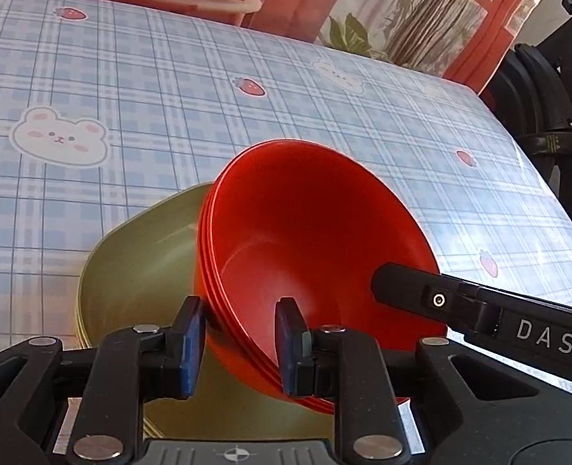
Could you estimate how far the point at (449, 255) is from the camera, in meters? 0.389 m.
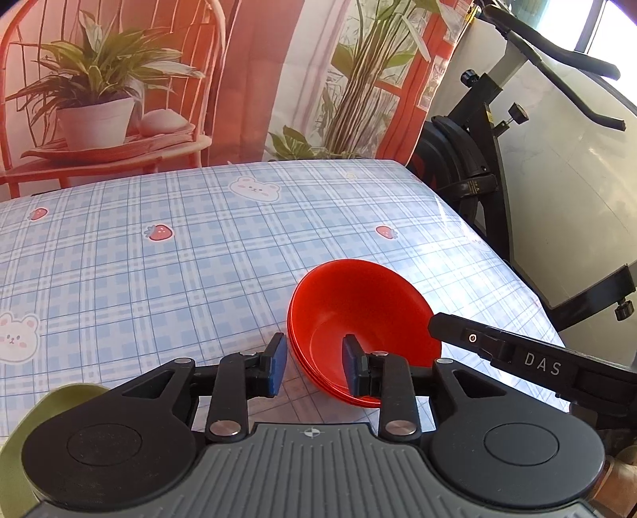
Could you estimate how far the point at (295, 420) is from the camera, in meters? 0.193 m.
